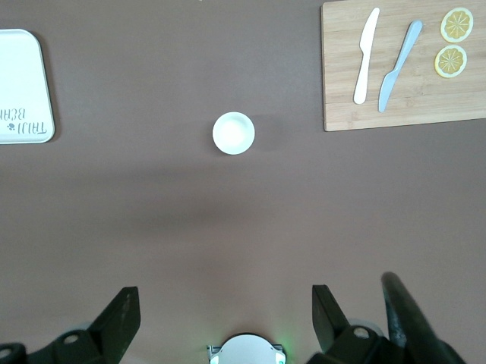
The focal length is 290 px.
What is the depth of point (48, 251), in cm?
68.2
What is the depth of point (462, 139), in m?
0.606
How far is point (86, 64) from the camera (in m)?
0.588
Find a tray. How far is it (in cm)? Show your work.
Position in the image: (23, 76)
Edges: (27, 31), (27, 143)
Span in pixels = 143 - 31 = 112 px
Physical span: about 22.1 cm
Depth = focal length * physical span / span in pixels = 290 * 22.1 / 112 = 57.2 cm
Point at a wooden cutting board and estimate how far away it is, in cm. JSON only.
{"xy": [402, 76], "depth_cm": 56.9}
